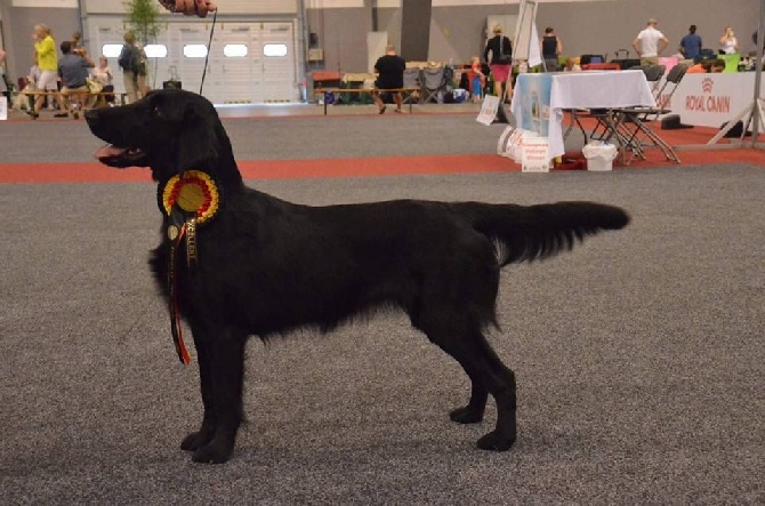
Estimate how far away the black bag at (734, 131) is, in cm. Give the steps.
Endpoints: (724, 135), (749, 135)
Real size ≈ 33.5 cm
Size in pixels = 749 - 724 = 25 px
Focal length ≈ 720 px
Depth = focal length × real size / size in pixels = 720 × 33.5 / 25 = 964.8 cm
